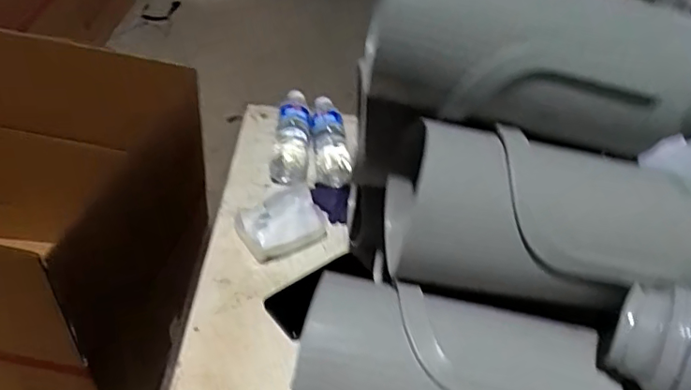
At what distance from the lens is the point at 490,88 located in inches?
19.70

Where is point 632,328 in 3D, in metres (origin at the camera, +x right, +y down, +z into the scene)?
(0.244, 0.114, 0.463)

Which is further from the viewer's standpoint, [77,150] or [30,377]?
[77,150]

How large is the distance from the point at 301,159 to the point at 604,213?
59.0cm

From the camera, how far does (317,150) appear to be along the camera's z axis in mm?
987

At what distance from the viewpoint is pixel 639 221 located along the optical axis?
0.530m

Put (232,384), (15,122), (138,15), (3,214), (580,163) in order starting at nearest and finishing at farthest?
1. (580,163)
2. (232,384)
3. (15,122)
4. (3,214)
5. (138,15)

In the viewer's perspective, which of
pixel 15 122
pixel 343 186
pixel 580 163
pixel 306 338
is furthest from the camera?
pixel 15 122

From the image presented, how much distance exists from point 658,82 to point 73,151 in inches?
49.03

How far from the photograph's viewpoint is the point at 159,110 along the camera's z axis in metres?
1.187

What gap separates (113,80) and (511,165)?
90.4 centimetres

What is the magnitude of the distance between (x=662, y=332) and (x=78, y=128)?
1.223 meters

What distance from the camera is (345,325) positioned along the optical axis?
0.484 meters

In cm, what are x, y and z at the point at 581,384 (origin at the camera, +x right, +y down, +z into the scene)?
(22.0, 17.7, 50.7)

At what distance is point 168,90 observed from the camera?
1.137m

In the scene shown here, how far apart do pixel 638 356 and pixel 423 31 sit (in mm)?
337

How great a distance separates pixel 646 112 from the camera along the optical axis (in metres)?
0.508

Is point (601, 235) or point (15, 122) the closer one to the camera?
point (601, 235)

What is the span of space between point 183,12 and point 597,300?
8.664ft

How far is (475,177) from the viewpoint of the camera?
0.502 m

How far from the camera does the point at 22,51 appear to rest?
3.647ft

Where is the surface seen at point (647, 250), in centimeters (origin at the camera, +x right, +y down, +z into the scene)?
(28.6, 5.3, 51.6)

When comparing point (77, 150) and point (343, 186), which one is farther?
point (77, 150)
